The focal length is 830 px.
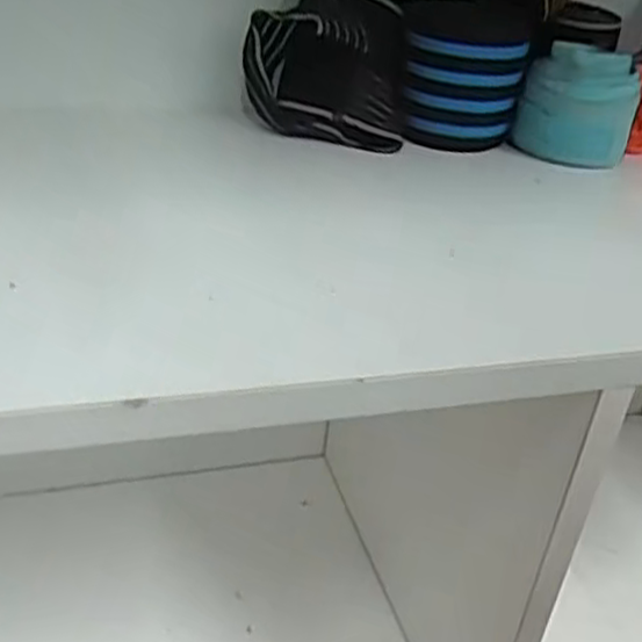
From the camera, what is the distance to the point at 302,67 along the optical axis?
52.2cm

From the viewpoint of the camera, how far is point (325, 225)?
515 mm

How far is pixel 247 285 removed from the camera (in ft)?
1.75

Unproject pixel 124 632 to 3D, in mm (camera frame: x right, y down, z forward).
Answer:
(-133, 211, 559)

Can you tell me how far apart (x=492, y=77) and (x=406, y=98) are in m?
0.05

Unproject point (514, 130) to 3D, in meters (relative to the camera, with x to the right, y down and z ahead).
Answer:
(0.127, -0.125, 0.545)

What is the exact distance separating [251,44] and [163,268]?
145 millimetres

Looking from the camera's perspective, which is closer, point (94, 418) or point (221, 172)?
point (94, 418)

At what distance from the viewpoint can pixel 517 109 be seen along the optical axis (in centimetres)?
53.7

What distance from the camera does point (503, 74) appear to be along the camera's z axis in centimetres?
51.1

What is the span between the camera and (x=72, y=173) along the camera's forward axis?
496mm

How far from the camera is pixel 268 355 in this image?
0.56 meters

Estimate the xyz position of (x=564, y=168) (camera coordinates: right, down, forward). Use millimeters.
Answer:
(157, -98, 531)

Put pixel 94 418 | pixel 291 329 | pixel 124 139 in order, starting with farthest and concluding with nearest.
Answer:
pixel 291 329
pixel 124 139
pixel 94 418

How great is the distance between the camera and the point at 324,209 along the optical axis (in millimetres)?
513

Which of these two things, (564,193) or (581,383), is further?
(564,193)

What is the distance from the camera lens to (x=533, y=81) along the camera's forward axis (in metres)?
0.53

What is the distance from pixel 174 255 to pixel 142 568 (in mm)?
225

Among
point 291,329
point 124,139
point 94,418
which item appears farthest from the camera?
point 291,329

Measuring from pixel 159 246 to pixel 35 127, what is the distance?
0.10 metres

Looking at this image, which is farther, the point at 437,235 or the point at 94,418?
the point at 437,235

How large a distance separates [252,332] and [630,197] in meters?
0.26

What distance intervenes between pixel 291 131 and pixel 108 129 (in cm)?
10.9
